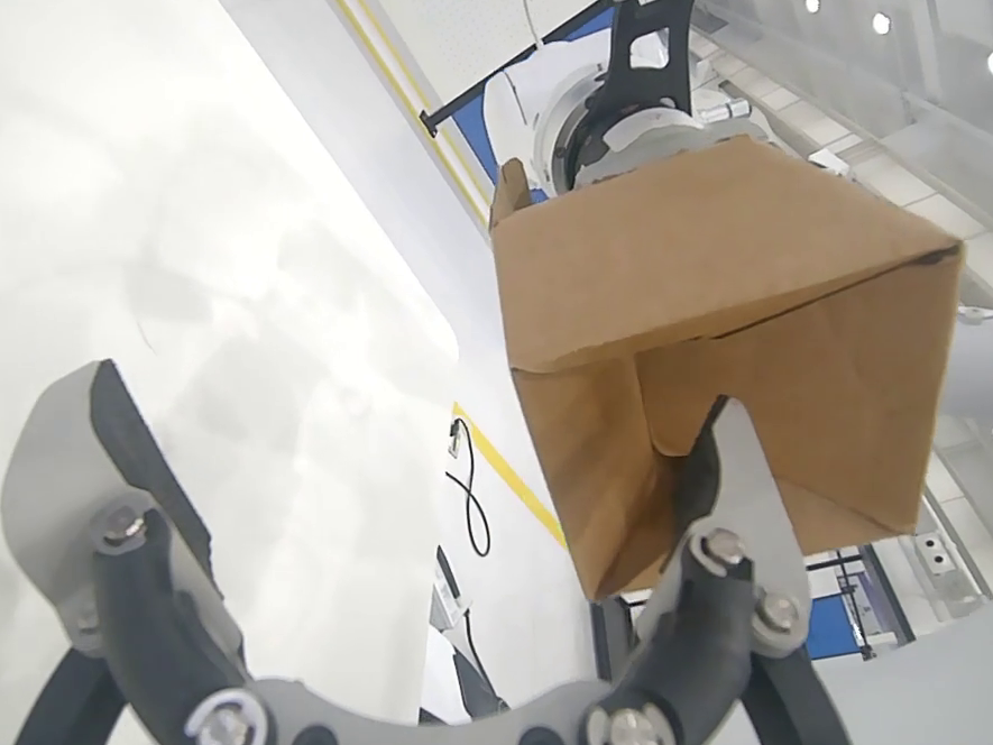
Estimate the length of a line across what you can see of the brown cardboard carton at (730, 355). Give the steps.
True size ≈ 7.9 cm
Edge pixels: (515, 385), (952, 326)
Apparent size = √((952 - 515)² + (385 - 326)²) = 441 px
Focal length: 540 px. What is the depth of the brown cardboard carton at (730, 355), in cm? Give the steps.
Distance = focal length · true size / apparent size = 540 · 7.9 / 441 = 9.7 cm
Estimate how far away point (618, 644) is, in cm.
224.2
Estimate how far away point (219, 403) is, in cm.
32.6
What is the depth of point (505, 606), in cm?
175.6
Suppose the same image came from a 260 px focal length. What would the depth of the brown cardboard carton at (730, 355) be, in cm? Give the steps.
Distance = focal length · true size / apparent size = 260 · 7.9 / 441 = 4.7 cm
